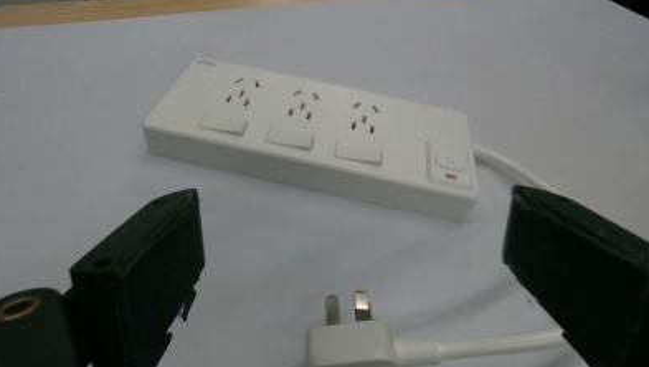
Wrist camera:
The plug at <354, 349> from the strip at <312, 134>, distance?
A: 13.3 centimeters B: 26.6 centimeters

A

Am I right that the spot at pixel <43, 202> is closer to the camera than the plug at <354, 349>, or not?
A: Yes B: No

B

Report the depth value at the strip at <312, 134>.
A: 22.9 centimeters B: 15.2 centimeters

A

